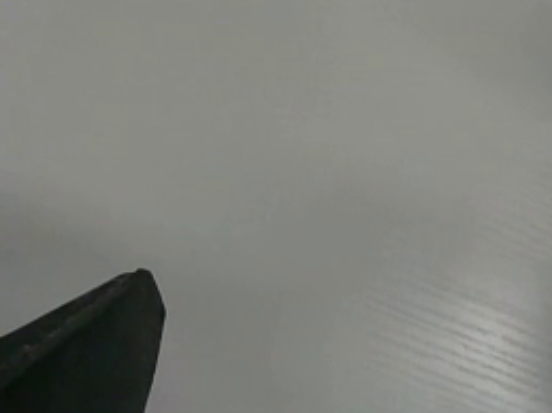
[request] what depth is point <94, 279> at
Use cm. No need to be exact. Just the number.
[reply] 36
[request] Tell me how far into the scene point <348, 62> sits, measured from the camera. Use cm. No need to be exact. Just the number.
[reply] 37
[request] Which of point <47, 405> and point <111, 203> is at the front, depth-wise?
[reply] point <47, 405>
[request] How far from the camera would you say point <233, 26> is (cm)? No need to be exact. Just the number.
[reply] 38
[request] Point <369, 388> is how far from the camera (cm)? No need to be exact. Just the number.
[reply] 35
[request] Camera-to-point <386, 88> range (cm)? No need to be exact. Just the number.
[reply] 37
